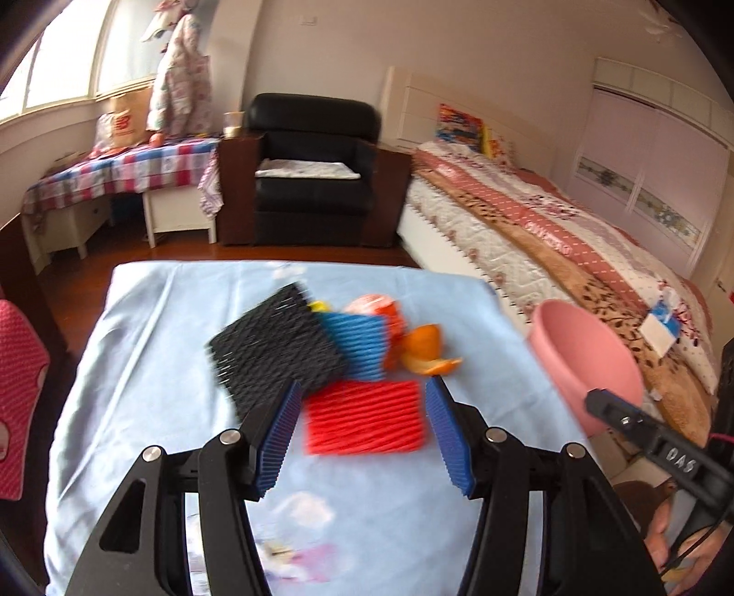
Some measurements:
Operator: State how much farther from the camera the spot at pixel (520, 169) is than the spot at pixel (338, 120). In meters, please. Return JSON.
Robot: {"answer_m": 0.4}
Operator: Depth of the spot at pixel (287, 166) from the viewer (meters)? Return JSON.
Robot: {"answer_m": 1.2}
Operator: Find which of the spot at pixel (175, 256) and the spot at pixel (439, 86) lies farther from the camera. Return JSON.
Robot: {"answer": "spot at pixel (439, 86)"}
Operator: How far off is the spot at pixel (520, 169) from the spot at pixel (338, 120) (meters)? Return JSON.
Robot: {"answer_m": 1.5}
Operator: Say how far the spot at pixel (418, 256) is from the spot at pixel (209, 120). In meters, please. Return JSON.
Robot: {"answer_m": 1.5}
